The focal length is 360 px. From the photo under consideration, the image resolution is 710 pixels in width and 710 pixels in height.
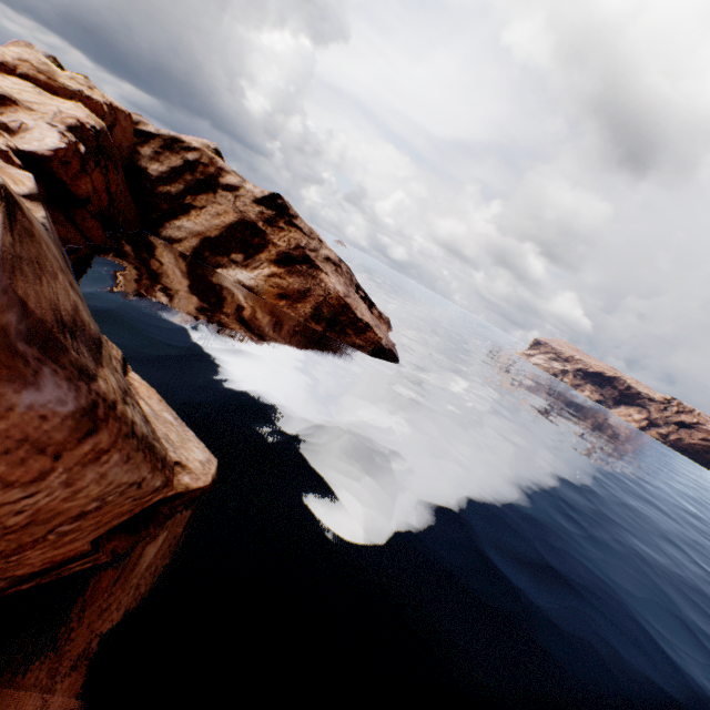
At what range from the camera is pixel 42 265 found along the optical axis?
4.36 metres

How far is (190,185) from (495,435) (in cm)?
3996

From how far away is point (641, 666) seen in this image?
1484cm

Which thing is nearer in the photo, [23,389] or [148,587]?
[23,389]

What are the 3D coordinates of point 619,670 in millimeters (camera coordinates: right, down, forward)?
(10405, 12412, 13961)

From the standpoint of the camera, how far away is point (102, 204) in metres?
27.7

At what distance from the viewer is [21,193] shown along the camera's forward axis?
21.1ft

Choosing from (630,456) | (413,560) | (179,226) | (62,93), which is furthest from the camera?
(630,456)

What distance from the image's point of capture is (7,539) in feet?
14.6

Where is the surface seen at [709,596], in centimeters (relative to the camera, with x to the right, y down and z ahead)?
(2488, 1694, 2492)

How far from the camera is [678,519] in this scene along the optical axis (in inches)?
1569

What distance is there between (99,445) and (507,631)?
1503 cm

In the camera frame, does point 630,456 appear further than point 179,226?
Yes

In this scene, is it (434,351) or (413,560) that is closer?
(413,560)

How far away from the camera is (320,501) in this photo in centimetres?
1403

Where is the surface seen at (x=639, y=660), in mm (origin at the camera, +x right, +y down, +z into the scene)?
(12086, 12981, 15078)

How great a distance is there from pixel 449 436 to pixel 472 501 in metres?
7.69

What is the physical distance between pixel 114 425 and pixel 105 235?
28874 mm

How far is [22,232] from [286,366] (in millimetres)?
19863

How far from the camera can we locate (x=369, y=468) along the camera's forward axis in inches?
705

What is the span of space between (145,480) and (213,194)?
128ft

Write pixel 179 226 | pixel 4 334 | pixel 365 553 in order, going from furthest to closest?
pixel 179 226
pixel 365 553
pixel 4 334

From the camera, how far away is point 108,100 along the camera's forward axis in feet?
106
